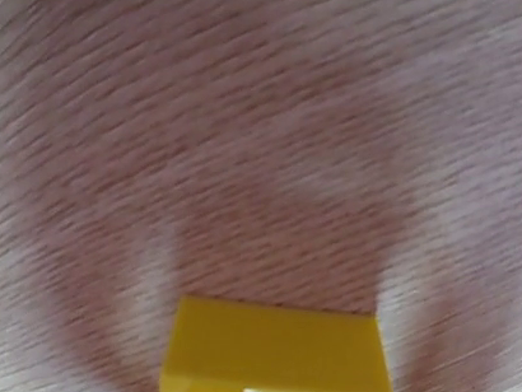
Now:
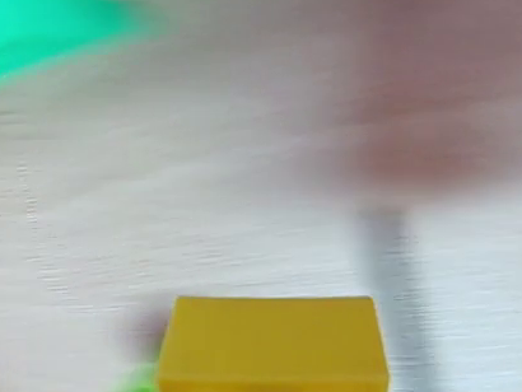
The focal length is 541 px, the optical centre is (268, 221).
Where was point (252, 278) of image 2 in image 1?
out of view
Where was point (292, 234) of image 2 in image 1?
out of view
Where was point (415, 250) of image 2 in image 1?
out of view
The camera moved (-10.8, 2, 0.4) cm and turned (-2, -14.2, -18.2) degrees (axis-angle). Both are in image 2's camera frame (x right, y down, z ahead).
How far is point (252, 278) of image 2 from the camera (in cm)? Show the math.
Match in image 1: out of view, so can't triangulate
Depth by eye ≈ 15.1 cm
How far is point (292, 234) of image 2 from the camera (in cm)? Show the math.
Match in image 1: out of view, so can't triangulate
Depth by eye ≈ 14.0 cm
